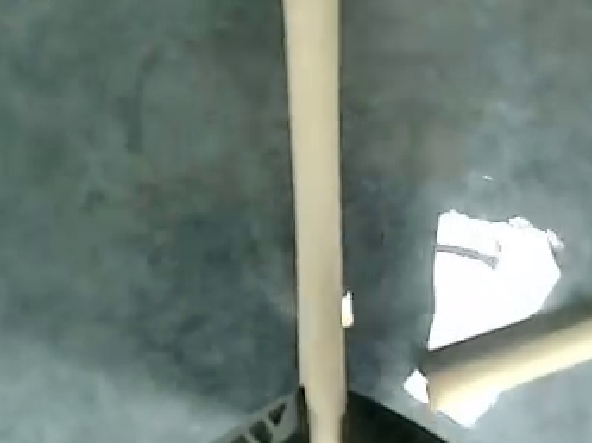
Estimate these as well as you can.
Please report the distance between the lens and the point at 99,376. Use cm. Approx. 11.7 cm.
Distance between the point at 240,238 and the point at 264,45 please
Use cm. Approx. 2.6 cm.
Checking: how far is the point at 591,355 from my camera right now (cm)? Approx. 11.8 cm.
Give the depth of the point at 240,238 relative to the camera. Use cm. Approx. 11.0 cm.
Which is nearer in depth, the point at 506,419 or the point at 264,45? The point at 264,45.
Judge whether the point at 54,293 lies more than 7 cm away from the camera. Yes.
